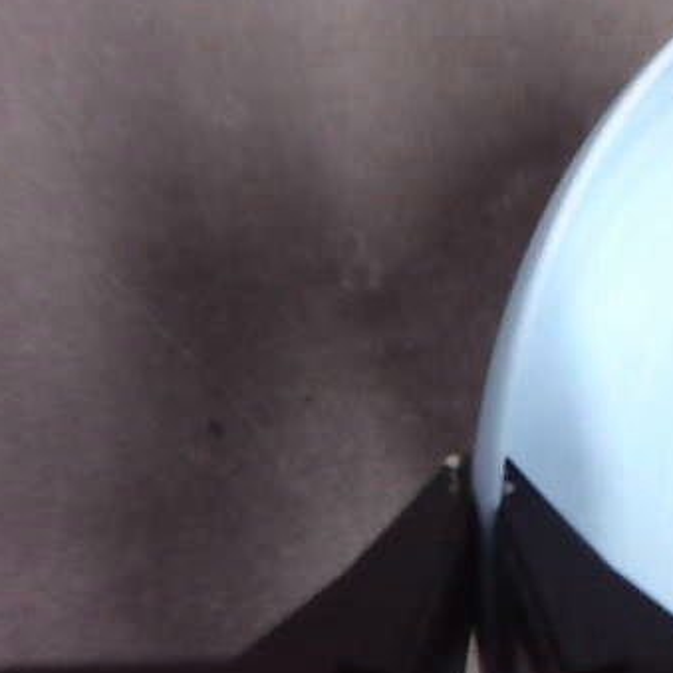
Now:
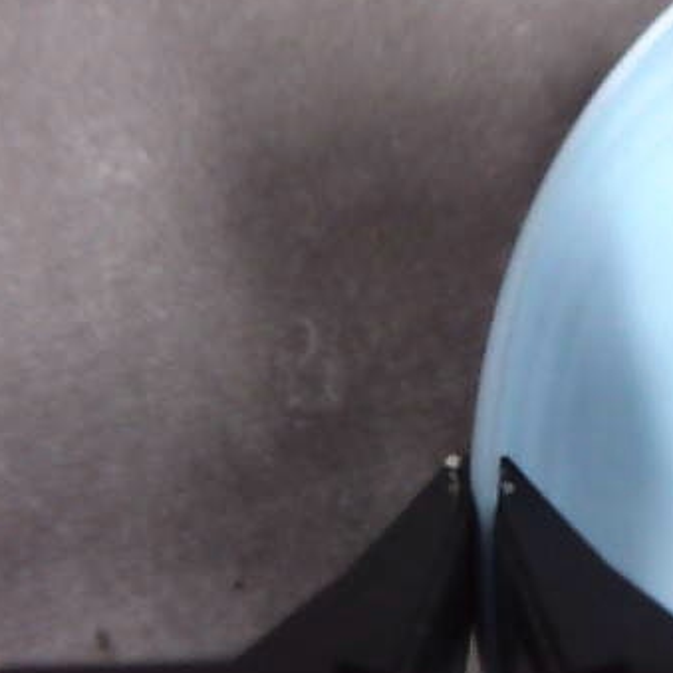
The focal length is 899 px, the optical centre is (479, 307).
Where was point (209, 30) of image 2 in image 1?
[293, 31]
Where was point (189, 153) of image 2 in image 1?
[278, 118]
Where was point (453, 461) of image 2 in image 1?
on the gripper
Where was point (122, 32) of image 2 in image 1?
[228, 25]
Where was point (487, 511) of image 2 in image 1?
on the gripper
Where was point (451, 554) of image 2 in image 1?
on the gripper
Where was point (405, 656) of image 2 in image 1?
on the gripper
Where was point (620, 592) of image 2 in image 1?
on the gripper
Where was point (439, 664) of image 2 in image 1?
on the gripper
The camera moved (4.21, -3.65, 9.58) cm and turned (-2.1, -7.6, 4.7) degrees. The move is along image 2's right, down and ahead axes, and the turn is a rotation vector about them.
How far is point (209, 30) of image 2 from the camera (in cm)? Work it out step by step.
Match in image 1: (293, 31)
Lens distortion: small
With the camera's turn undone = (293, 31) rotated by (2.1, 7.6, -4.7) degrees = (390, 12)
Disparity in x = 390 - 209 = 181 px
Pixels from centre = 390 - 479 = -89 px
Depth = (focal length * move right - pixels from centre * move ahead) / disparity = (899 * 4.21 - (-89) * 9.58) / 181 = (3784.79 - (-852.62)) / 181 = 4637.41 / 181 = 25.6 cm
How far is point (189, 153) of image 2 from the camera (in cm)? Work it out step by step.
Match in image 1: (278, 118)
Lens distortion: small
With the camera's turn undone = (278, 118) rotated by (2.1, 7.6, -4.7) degrees = (383, 100)
Disparity in x = 383 - 189 = 194 px
Pixels from centre = 383 - 479 = -96 px
Depth = (focal length * move right - pixels from centre * move ahead) / disparity = (899 * 4.21 - (-96) * 9.58) / 194 = (3784.79 - (-919.68)) / 194 = 4704.47 / 194 = 24.2 cm
